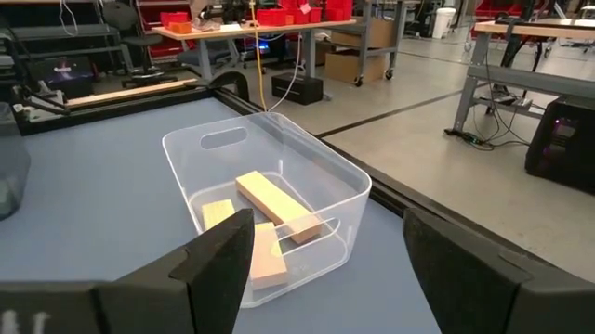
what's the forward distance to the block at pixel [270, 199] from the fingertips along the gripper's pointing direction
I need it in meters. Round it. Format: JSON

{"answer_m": 0.19}

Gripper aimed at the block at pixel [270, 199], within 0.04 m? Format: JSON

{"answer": false}

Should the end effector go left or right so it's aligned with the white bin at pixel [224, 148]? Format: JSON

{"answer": "left"}

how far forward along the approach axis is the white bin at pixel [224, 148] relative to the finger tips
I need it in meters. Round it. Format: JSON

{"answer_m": 0.25}

